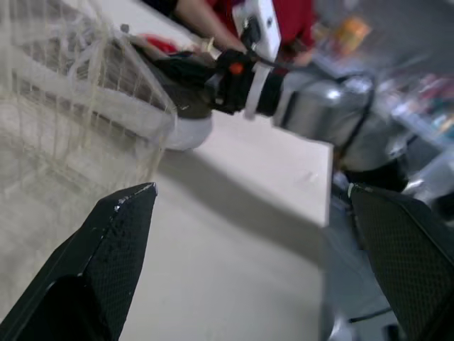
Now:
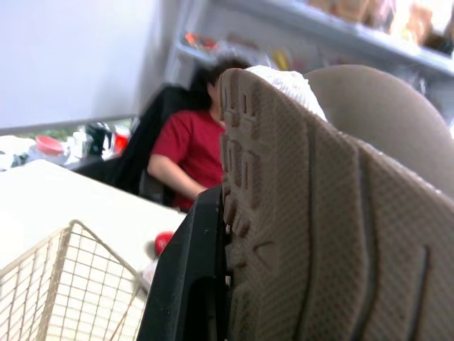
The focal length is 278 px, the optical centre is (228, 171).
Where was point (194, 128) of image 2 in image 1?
out of view
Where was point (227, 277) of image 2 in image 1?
moved
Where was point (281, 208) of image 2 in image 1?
moved
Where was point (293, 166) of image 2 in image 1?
moved
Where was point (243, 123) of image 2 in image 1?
moved
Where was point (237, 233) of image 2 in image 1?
moved
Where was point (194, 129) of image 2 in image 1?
out of view
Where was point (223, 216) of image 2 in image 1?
on the gripper
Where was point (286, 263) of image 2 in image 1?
moved
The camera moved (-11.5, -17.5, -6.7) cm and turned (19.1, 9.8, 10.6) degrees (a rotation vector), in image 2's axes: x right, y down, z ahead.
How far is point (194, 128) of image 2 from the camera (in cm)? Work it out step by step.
Match in image 1: out of view, so can't triangulate
Depth by eye ~ 100.4 cm
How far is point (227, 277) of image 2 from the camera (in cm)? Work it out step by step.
Match in image 1: it moved, so can't triangulate
Depth by eye ~ 6.3 cm
